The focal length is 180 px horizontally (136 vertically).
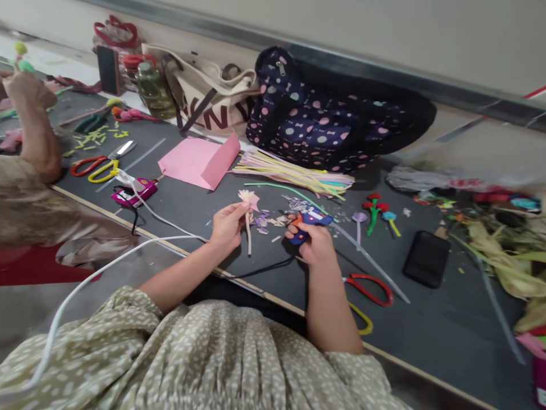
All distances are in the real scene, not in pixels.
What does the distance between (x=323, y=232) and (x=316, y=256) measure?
6.0 cm

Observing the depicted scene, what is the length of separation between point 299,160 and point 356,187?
20.2cm

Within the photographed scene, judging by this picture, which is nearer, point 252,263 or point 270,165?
point 252,263

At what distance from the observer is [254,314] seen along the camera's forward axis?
0.337 metres

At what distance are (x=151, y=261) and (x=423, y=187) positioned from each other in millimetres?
1273

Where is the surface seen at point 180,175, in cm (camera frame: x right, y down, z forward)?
(-26.1, -11.1, 46.8)

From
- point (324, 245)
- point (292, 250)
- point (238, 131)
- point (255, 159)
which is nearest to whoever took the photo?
point (324, 245)

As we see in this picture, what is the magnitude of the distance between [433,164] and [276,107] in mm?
471

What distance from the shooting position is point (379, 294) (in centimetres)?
43.9

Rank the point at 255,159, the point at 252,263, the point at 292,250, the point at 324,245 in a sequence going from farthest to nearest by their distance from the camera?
the point at 255,159 → the point at 292,250 → the point at 252,263 → the point at 324,245

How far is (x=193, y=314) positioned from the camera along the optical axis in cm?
23.6

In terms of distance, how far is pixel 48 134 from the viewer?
1.153 feet

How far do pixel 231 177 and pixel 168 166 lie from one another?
0.614 ft

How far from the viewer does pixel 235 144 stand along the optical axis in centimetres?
49.9

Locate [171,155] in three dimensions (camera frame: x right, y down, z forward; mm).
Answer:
(-301, -195, 490)

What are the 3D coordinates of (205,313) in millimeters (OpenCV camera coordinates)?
(-98, 208, 249)

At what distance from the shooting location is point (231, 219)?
1.104ft

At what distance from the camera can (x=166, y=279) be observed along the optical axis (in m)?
0.280

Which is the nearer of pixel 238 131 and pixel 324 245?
pixel 324 245

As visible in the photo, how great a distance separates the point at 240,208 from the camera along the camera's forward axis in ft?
1.167

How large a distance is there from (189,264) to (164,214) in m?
0.203

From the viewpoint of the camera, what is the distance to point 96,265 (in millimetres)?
838
